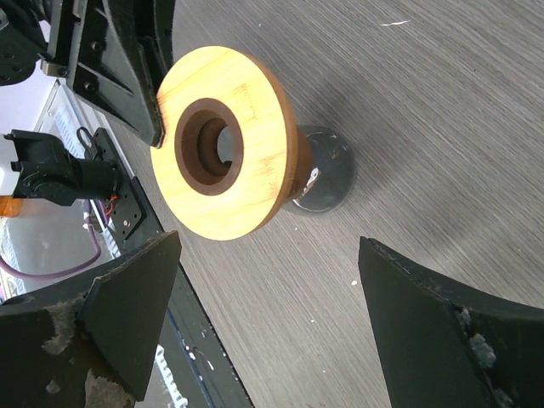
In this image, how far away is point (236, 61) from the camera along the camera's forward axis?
0.185 meters

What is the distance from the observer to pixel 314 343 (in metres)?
0.334

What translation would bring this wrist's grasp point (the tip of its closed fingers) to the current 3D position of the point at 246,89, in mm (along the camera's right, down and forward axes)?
(-12, -81, 35)

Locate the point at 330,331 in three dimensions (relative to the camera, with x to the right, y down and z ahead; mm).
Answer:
(56, 125, 325)

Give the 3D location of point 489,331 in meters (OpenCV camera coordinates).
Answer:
(0.040, 0.023, 0.060)

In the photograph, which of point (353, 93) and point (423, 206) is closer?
point (423, 206)

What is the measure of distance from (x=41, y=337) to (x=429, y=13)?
338mm

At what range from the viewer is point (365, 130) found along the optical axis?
31.0 centimetres

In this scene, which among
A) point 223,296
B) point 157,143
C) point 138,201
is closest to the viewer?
point 157,143

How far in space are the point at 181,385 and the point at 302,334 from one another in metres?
0.211

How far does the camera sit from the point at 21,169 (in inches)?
15.78

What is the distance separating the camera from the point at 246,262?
0.385 metres

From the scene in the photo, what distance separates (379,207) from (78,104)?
593 mm

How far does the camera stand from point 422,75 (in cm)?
28.3

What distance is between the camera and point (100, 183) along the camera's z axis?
498 millimetres

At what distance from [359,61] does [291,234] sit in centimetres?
18.2

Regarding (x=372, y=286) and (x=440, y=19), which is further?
(x=440, y=19)

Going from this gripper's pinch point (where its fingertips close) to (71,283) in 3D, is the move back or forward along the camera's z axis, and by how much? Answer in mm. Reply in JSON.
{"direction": "back", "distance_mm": 59}

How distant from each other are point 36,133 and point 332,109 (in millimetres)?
390

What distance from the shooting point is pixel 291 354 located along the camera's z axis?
13.72 inches

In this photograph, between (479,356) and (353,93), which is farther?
(353,93)

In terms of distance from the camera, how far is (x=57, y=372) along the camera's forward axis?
0.068 m

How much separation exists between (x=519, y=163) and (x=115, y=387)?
28.4 cm

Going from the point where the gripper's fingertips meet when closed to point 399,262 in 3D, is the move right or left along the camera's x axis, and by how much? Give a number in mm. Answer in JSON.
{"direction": "right", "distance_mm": 44}

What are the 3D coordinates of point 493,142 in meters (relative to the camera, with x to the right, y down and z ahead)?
(0.169, -0.047, 0.253)

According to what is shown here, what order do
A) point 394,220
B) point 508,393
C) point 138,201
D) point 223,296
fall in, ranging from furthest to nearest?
point 138,201 → point 223,296 → point 394,220 → point 508,393

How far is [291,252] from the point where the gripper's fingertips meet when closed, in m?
0.206
